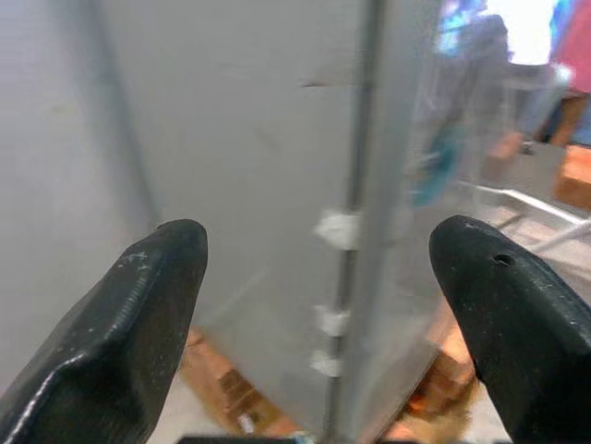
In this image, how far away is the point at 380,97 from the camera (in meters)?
0.253

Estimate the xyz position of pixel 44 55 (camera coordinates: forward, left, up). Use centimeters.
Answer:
(49.8, 33.9, 22.4)

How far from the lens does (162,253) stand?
0.241 ft

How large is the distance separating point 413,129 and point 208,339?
641 mm

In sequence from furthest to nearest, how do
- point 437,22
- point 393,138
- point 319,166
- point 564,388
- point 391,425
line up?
1. point 391,425
2. point 319,166
3. point 393,138
4. point 437,22
5. point 564,388

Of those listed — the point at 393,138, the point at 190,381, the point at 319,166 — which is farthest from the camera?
the point at 190,381

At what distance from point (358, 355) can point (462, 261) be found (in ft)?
1.167

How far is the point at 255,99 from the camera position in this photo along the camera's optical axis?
33.9 centimetres

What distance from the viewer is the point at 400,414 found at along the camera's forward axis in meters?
0.856

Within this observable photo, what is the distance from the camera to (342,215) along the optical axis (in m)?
0.327

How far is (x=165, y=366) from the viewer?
0.239ft

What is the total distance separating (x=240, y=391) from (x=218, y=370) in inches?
3.34

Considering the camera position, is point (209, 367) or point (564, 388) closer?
point (564, 388)

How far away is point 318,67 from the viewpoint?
27.4 centimetres

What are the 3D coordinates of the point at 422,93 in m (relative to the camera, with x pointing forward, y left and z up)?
(0.237, -0.079, 0.082)

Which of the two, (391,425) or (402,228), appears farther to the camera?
(391,425)

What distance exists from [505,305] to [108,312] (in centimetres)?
7.0

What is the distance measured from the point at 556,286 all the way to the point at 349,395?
0.450m

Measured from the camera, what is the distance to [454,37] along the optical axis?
0.774 feet

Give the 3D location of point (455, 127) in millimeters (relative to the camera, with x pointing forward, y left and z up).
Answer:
(300, -126, 77)

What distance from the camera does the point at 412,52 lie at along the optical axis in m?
0.227

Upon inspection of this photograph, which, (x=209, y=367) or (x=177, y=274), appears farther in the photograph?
(x=209, y=367)

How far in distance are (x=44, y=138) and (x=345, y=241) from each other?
1.558ft
